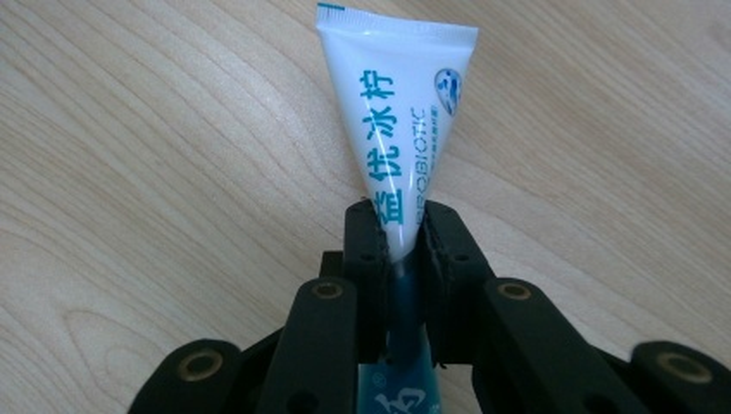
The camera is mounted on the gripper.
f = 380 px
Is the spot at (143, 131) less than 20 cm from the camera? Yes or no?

Yes.

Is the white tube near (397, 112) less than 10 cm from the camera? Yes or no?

Yes.

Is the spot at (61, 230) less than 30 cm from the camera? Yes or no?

Yes.

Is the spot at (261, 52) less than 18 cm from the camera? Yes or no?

Yes.

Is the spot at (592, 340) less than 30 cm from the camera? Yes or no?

Yes.

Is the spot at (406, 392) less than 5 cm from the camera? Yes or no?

No.

